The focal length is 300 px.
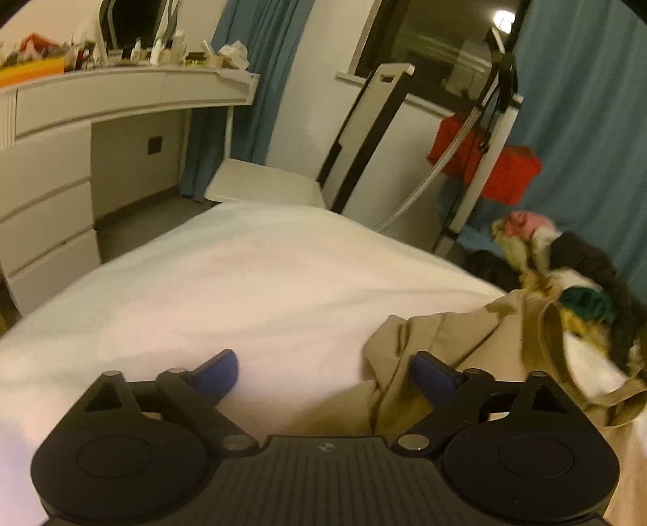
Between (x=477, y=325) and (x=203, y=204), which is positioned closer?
(x=477, y=325)

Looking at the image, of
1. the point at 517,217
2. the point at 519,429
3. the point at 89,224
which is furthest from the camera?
the point at 517,217

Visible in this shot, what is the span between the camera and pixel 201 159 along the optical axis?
1414 mm

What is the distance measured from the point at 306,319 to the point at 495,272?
2.926 feet

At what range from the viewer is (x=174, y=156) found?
137.4 centimetres

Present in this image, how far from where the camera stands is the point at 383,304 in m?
0.23

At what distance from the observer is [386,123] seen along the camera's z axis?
728mm

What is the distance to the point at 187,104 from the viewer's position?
0.86m

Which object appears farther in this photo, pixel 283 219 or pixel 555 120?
pixel 555 120

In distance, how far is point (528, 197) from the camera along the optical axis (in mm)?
1048

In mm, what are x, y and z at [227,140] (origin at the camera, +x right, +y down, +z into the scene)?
(-463, -637, 1239)

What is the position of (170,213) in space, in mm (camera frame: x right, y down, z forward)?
(-821, -342, 1398)

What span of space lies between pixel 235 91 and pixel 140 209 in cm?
78.1

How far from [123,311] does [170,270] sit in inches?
2.02

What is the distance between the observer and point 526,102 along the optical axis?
0.86 meters

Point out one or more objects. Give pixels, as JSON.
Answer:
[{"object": "white desk", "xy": [81, 134]}, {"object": "bunched sleeve", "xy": [428, 336]}]

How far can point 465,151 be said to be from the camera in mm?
773

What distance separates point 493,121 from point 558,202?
66.6cm
